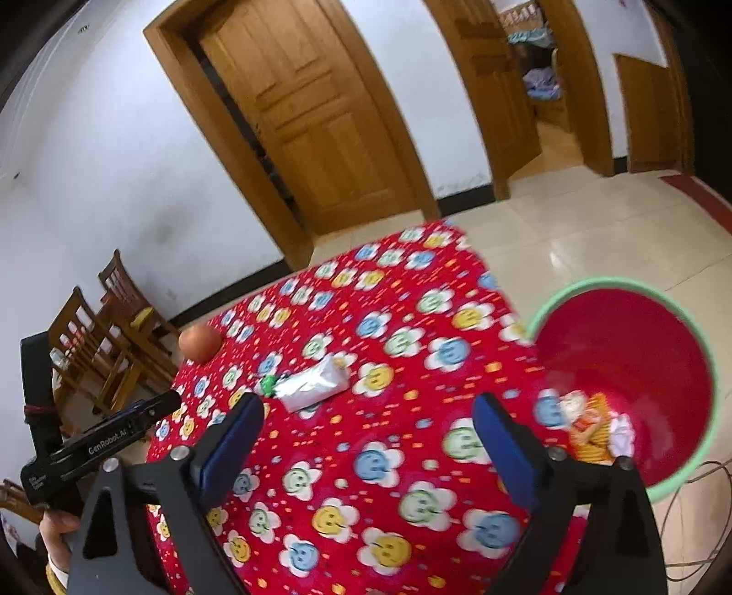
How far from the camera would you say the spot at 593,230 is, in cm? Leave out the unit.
95.4
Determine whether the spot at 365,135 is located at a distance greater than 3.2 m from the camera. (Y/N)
N
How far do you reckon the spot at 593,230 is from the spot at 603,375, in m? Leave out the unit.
1.084
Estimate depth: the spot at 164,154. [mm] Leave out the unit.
1129
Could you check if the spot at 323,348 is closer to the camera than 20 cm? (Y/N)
N
